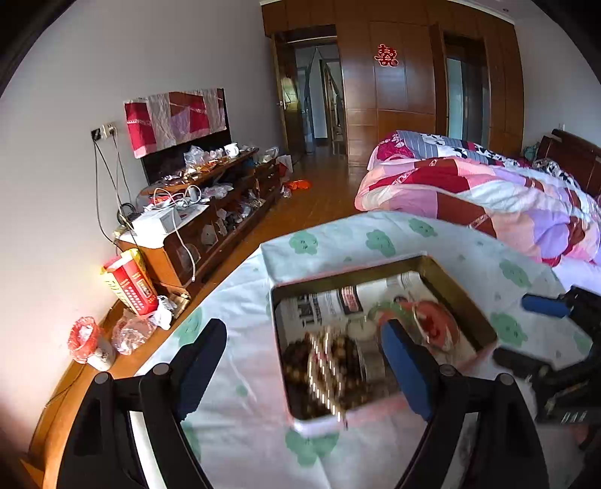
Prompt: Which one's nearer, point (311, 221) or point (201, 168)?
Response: point (201, 168)

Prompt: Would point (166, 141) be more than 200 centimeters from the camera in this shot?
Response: nope

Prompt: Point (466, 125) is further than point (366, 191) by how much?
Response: approximately 152.2 centimeters

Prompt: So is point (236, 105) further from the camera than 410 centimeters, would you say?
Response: nope

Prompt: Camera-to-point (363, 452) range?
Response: approximately 13.1 centimeters

